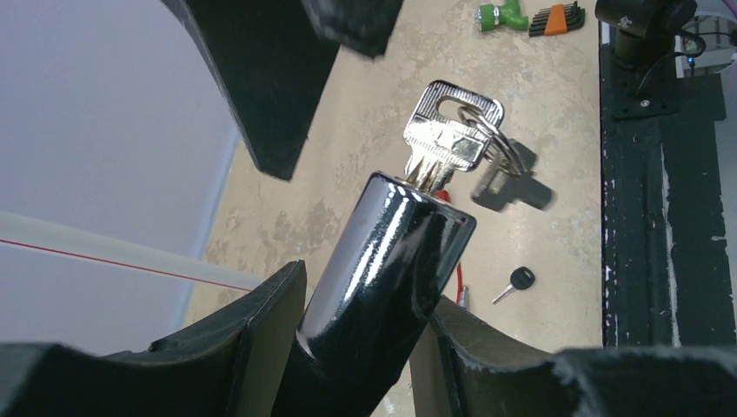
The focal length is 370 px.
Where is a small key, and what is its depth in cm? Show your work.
Pixel: (523, 277)
Endpoints: (499, 302), (530, 270)
Apparent size = √((530 - 499)² + (302 - 270)²) = 45 px
Actual size ≈ 5.7 cm
Depth = focal length · actual size / apparent size = 370 · 5.7 / 45 = 46.9 cm
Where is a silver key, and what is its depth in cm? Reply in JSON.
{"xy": [448, 145], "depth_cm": 9.4}
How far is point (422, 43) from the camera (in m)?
0.70
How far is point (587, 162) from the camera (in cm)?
49.4
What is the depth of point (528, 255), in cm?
48.7
